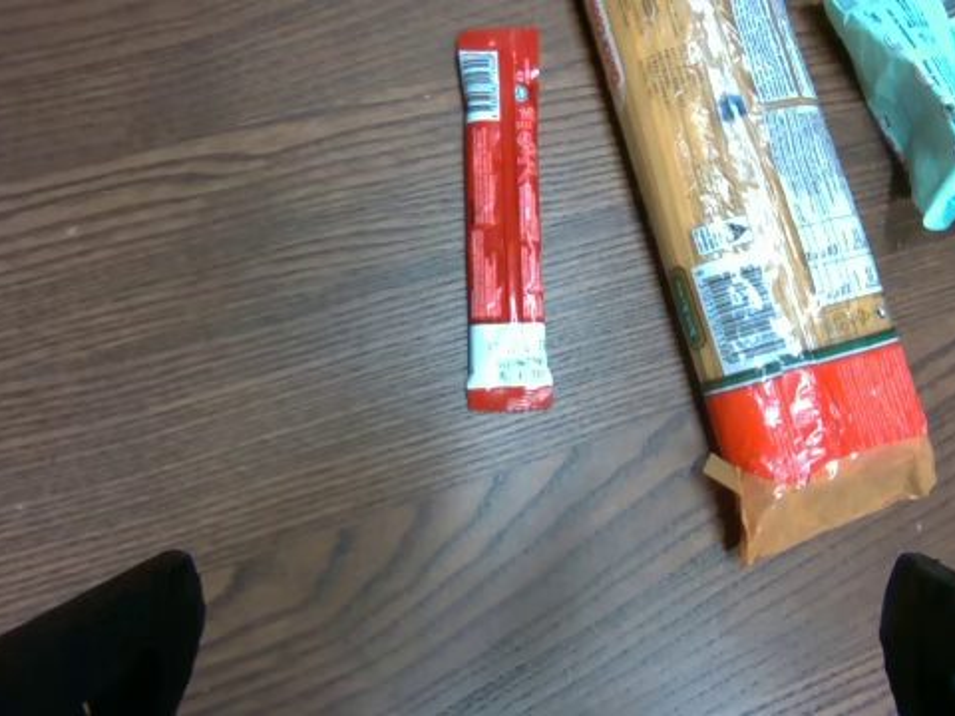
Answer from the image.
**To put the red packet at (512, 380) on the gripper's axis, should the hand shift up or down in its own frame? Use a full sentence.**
For pointing at the red packet at (512, 380), the required vertical shift in the gripper frame is down.

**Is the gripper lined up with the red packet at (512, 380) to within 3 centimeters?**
no

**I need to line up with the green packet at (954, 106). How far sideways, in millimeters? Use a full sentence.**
Laterally, the green packet at (954, 106) lies away from the gripper tips by 174 millimeters to the right.

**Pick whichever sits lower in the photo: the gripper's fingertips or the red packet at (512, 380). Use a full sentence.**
In the photo, the gripper's fingertips appear lower than the red packet at (512, 380).

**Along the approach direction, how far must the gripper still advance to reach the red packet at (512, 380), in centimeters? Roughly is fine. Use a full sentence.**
Moving straight along its axis, the tool tip reaches the level of the red packet at (512, 380) after 15 centimeters.

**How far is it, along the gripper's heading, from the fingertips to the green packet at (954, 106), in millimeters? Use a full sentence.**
The approach depth from the fingertips to the green packet at (954, 106) is about 214 millimeters.

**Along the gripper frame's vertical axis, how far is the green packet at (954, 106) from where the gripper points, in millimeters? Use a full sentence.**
The TCP, moving up or down in the gripper's own frame to center on the green packet at (954, 106), needs to go 50 millimeters up.

